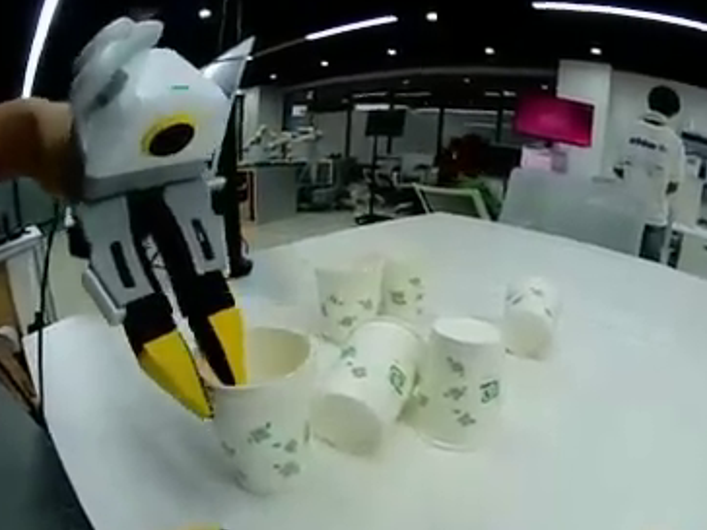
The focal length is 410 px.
Question: At what distance from the camera does the point at x=317, y=117 appear?
Answer: That's 5.2 m.

Question: How far does the point at x=323, y=43 lie from the point of view of this shot?
Answer: Depth: 4.8 m.

Question: What's the z-distance of the point at x=315, y=101 from the camera?
Answer: Looks like 5.3 m.

Question: Taking depth into account, what's the distance between the point at x=676, y=346 and the point at x=333, y=99?
Answer: Close to 5.4 m.

Question: is the point at x=480, y=474 more distant from the lens than the point at x=333, y=99
Reply YES or NO.
Answer: NO

Question: what is distance of the point at x=676, y=346 to the camera
Answer: Somewhere near 0.3 m.

Question: Quick check: how far is the point at x=315, y=101 from the point at x=480, y=474?
Answer: 5.6 m

